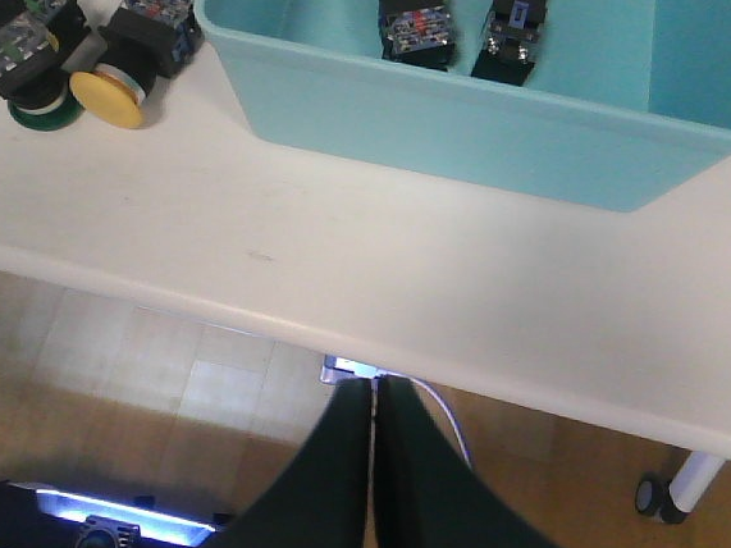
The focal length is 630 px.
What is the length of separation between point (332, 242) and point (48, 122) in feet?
0.529

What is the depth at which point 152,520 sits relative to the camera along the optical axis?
880 millimetres

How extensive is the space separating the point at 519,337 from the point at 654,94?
0.161 metres

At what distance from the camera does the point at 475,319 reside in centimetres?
32.3

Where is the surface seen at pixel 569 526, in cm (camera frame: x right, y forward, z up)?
(31.6, 98.5, -39.2)

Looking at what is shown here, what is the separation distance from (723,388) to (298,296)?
0.221 m

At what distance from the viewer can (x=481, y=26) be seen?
0.372 m

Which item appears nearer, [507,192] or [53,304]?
[507,192]

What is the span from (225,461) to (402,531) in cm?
97.7

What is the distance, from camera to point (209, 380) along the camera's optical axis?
3.328ft

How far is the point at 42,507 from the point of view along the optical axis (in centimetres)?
86.8

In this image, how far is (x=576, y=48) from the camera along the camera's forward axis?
14.51 inches

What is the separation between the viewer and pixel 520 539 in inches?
2.61

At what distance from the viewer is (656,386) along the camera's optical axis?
319mm

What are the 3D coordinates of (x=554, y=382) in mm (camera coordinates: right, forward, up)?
(95, 316, -54)

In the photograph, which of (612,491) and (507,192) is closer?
(507,192)

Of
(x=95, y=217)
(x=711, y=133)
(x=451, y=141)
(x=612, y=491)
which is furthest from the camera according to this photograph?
(x=612, y=491)

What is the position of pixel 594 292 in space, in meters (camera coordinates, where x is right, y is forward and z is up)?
(0.120, 0.332, -0.010)

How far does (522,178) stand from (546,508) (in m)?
0.808

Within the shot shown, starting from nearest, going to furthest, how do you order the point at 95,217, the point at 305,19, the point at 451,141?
the point at 451,141
the point at 95,217
the point at 305,19

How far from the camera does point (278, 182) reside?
0.339 metres

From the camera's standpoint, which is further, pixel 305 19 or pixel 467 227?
pixel 305 19

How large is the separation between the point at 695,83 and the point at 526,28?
0.088m
